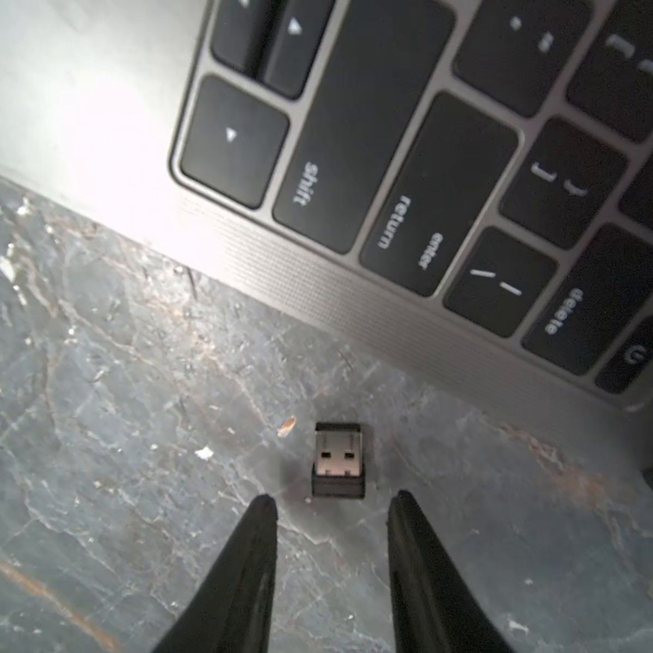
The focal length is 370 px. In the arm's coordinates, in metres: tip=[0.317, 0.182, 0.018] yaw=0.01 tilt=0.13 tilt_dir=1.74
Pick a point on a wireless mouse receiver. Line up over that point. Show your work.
Wireless mouse receiver: at (338, 461)
Spot straight below the gripper: (334, 495)
Error right in the image: about 0.001 m
Error up in the image: about 0.015 m
Image right, in the arm's axes = (cos(yaw), sin(yaw)) = (cos(0.01), sin(0.01)) = (1.000, 0.010)
Image up, in the arm's axes = (-sin(yaw), cos(yaw)) = (-0.010, 1.000)
Move = error right * image right + error up * image up = 0.001 * (1.000, 0.010) + 0.015 * (-0.010, 1.000) = (0.001, 0.015) m
Goal = tip + move = (0.317, 0.182) + (0.001, 0.015) = (0.318, 0.197) m
Length of the move = sqrt(0.001^2 + 0.015^2) = 0.015 m
Lined up to begin with (within 0.02 m)? 0.015 < 0.02, so yes
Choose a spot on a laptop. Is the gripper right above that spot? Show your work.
Laptop: at (88, 112)
Spot straight below the gripper: (334, 495)
Error right in the image: about -0.050 m
Error up in the image: about 0.092 m
Image right, in the arm's axes = (cos(yaw), sin(yaw)) = (cos(0.01), sin(0.01)) = (1.000, 0.010)
Image up, in the arm's axes = (-sin(yaw), cos(yaw)) = (-0.010, 1.000)
Move = error right * image right + error up * image up = -0.050 * (1.000, 0.010) + 0.092 * (-0.010, 1.000) = (-0.051, 0.091) m
Goal = tip + move = (0.317, 0.182) + (-0.051, 0.091) = (0.266, 0.273) m
Length of the move = sqrt((-0.051)^2 + 0.091^2) = 0.104 m
Lined up (within 0.02 m)? 0.104 >= 0.02, so no
